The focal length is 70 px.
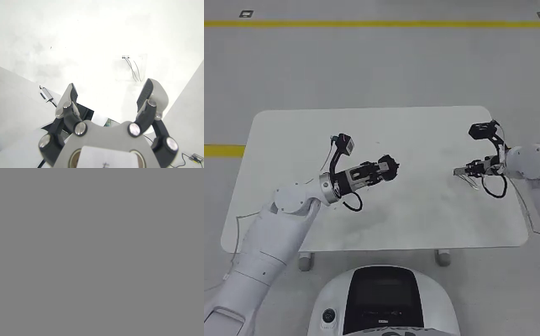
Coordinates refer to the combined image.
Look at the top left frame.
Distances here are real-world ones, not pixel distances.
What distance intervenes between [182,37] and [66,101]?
30.6 centimetres

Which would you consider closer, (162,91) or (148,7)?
(162,91)

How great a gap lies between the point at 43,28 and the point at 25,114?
2.580 metres

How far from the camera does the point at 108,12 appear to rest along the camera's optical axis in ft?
0.740

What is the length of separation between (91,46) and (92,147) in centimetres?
27.8

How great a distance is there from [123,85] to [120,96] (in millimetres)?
44

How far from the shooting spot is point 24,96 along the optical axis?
5.274 feet

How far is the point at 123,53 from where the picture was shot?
0.240 meters

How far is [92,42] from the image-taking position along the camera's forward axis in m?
0.259

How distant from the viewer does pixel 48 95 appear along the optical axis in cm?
134.3

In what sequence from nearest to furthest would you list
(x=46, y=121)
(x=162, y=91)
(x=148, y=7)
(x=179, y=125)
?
(x=162, y=91) → (x=148, y=7) → (x=179, y=125) → (x=46, y=121)

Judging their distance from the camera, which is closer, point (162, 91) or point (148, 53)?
point (162, 91)

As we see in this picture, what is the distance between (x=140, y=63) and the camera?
0.762 feet

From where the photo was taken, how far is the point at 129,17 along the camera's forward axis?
8.39 inches

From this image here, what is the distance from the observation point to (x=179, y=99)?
0.811 m

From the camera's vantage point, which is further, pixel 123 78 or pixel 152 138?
pixel 152 138

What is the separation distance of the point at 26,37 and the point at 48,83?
234 millimetres

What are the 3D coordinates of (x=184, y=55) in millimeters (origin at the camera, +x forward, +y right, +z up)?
(199, 214, 63)

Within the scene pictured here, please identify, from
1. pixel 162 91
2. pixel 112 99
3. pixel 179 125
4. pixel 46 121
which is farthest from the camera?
pixel 46 121

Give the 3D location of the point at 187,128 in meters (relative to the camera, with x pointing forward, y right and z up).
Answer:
(0.851, 0.950, -0.604)

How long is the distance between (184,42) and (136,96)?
0.202 m

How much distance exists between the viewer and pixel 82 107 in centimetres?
77.1

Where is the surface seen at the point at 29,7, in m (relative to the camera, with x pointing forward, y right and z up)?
(0.294, -0.332, 0.299)
